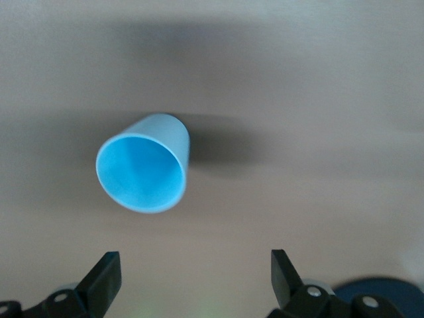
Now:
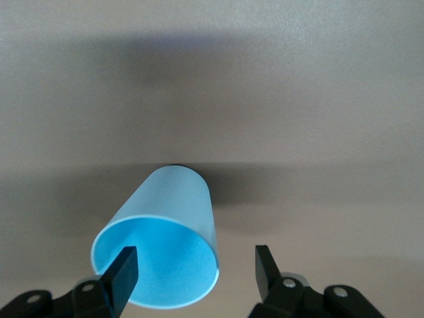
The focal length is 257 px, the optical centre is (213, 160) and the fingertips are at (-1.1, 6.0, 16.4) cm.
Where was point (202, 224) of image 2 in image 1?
[179, 150]
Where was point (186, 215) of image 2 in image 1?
[168, 140]
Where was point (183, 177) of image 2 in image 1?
[170, 121]
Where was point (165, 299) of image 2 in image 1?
[145, 202]
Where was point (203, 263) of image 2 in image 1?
[175, 178]
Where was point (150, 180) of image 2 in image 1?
[142, 120]
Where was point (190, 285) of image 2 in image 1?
[163, 194]
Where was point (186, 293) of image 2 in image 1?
[160, 199]
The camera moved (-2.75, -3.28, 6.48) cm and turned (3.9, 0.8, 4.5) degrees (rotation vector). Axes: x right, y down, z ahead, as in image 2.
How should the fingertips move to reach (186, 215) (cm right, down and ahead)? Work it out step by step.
Same point in image 1: (168, 140)
Lens distortion: small
Without the rotation = (168, 140) rotated by (-3.9, -0.8, -4.5) degrees = (164, 161)
Parallax in y = 161 - 215 = -54 px
Pixels from centre = 161 - 160 = 1 px
Depth = (focal length * move down - pixels from centre * move ahead) / parallax = (257 * (-3.28) - 1 * 6.48) / (-54) = (-842.96 - 6.48) / (-54) = -849.44 / (-54) = 15.7 cm
Right of the camera = (x - centre x) * depth / focal length = (186 - 213) * 15.7 / 257 = -1.6 cm
Down from the camera = (y - centre y) * depth / focal length = (215 - 160) * 15.7 / 257 = 3.4 cm
Offset = (right, down, depth) - fingertips = (-1.6, 3.4, 15.7) - (-1.1, 6.0, 16.4) = (-0.5, -2.6, -0.7) cm
Between the fingers? no
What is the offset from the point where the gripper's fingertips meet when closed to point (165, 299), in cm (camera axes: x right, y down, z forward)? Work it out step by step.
Same point in image 1: (145, 202)
Lens distortion: small
Without the rotation = (145, 202) rotated by (-3.9, -0.8, -4.5) degrees = (144, 226)
Parallax in y = 226 - 299 = -73 px
Pixels from centre = 226 - 160 = 66 px
Depth = (focal length * move down - pixels from centre * move ahead) / parallax = (257 * (-3.28) - 66 * 6.48) / (-73) = (-842.96 - 427.68) / (-73) = -1270.64 / (-73) = 17.4 cm
Right of the camera ~ -3.3 cm
Down from the camera ~ 9.6 cm
Offset = (right, down, depth) - fingertips = (-3.3, 9.6, 17.4) - (-1.1, 6.0, 16.4) = (-2.2, 3.6, 1.0) cm
Between the fingers? no
